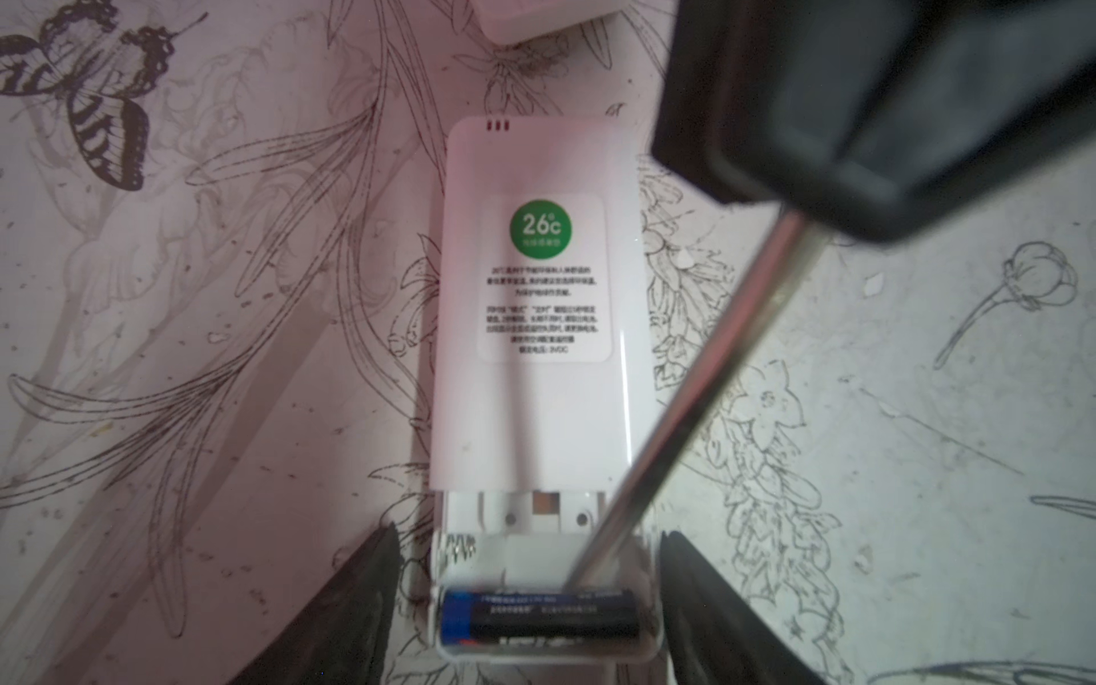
the green sticker at (538, 224) width, estimated (cm):
1.6
the dark blue-black battery at (481, 617) maximum length (cm):
4.3
camera range to the green sticker at (538, 224) (cm):
9.8
